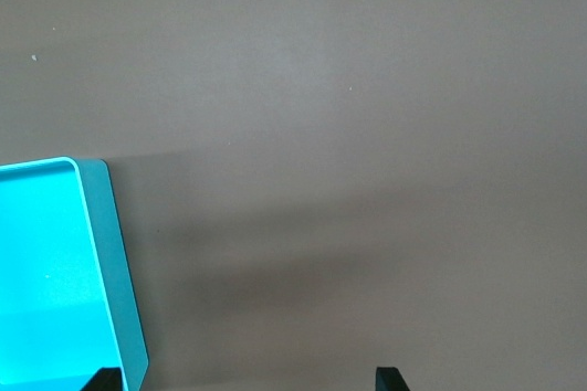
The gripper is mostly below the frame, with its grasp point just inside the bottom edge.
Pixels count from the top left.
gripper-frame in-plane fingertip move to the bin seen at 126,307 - Left 18.4 cm, down 9.3 cm.
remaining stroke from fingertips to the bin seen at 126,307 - 37.6 cm.
